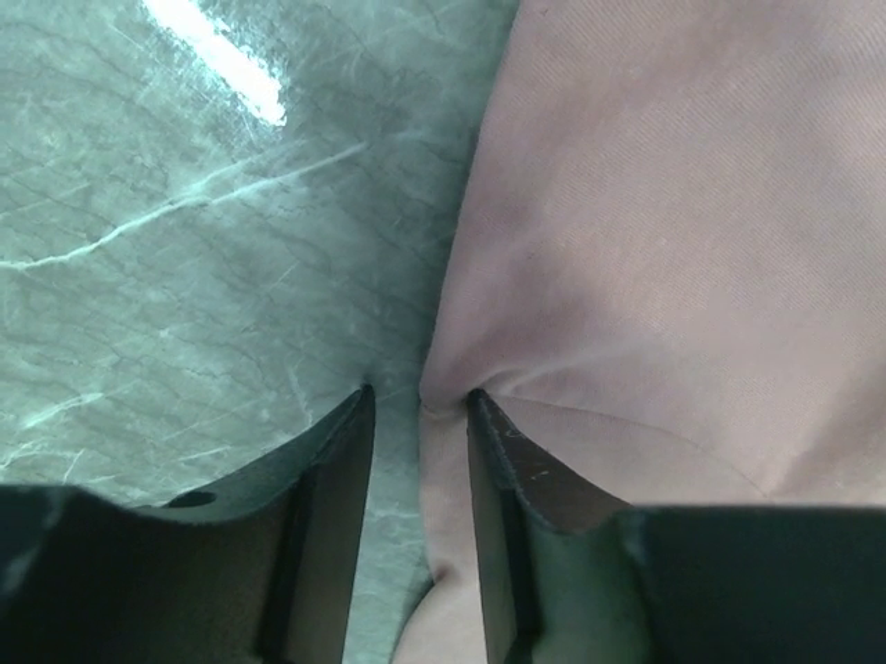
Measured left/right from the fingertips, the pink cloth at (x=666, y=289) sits 62 millimetres to the right.
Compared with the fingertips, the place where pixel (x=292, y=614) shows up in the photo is lower.
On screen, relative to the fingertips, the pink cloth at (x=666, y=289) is higher.
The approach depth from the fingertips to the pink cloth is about 14 millimetres.
